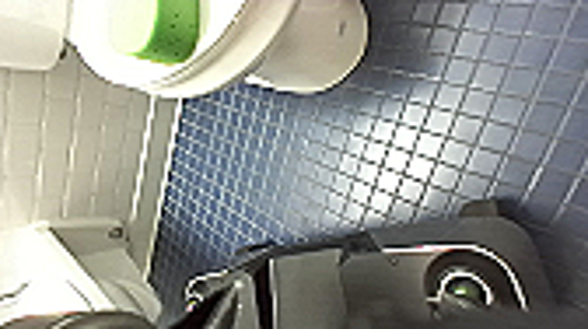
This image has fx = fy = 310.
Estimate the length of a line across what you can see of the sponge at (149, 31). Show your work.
Physical size ≈ 11.0 cm
Opposite edges: (110, 31), (197, 31)
Size in pixels = 197 − 110 = 87 px
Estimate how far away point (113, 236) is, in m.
1.127
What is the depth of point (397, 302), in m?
0.418
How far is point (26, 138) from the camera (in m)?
0.837
